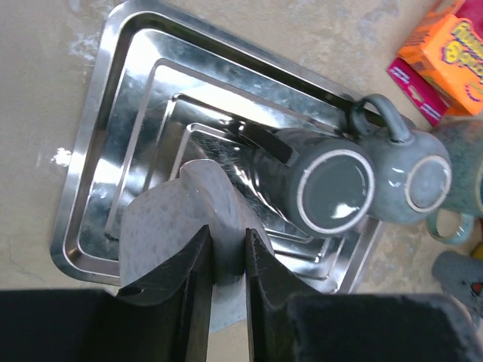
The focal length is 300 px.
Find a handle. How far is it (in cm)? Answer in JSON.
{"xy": [400, 133], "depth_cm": 25.2}
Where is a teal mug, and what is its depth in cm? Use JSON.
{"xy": [462, 136], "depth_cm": 30.4}
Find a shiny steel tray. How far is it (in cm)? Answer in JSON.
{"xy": [175, 81], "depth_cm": 26.4}
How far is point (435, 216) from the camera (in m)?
0.354
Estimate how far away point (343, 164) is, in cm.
23.4
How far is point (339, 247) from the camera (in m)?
0.364
